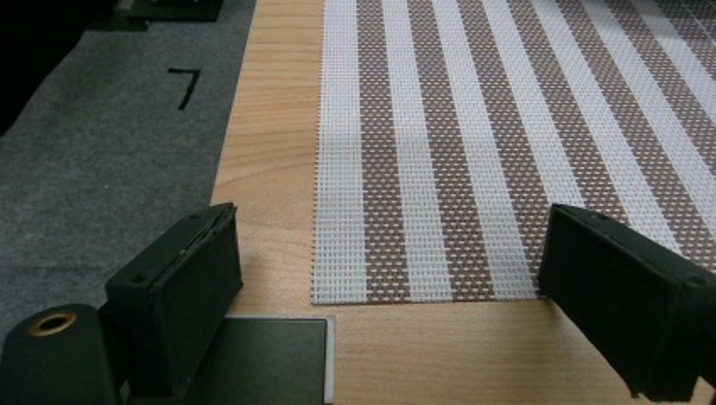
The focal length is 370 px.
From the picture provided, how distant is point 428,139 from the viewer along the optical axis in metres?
0.124

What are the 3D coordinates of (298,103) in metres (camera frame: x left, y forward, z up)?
(0.022, 0.132, 0.036)

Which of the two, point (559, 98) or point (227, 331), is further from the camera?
point (559, 98)

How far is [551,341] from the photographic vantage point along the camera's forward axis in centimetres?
9.2

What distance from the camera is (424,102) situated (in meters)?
0.132

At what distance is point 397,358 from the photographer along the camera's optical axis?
3.54 inches

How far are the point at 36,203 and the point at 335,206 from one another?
1053mm

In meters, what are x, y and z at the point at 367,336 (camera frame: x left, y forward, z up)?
(-0.002, 0.092, -0.034)

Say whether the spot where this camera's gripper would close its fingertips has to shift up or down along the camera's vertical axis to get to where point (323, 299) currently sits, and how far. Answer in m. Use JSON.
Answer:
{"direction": "down", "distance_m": 0.018}

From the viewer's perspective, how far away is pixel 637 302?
6.2cm

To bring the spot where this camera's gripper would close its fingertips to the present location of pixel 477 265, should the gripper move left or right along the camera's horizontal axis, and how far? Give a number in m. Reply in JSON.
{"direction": "right", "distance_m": 0.023}

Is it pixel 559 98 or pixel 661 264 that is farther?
pixel 559 98

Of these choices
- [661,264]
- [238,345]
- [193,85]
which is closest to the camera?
[661,264]

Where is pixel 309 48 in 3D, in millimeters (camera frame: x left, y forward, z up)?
(19, 146, 62)

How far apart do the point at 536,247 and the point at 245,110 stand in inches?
4.12

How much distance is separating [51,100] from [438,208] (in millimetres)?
1307

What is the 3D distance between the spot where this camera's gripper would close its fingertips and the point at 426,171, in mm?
22

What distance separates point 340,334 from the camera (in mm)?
93

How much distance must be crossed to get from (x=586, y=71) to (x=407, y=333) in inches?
4.85

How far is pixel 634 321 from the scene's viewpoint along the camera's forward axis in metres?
0.063

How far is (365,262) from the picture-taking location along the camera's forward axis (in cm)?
10.2

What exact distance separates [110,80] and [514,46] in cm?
124.7

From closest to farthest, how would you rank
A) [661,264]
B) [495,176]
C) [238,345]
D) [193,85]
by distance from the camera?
[661,264] < [238,345] < [495,176] < [193,85]

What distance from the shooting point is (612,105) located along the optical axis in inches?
5.21

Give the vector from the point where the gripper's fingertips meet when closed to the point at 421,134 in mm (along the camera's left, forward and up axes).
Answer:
(-12, 11, 31)

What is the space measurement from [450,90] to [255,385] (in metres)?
0.114

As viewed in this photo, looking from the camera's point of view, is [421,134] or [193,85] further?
[193,85]
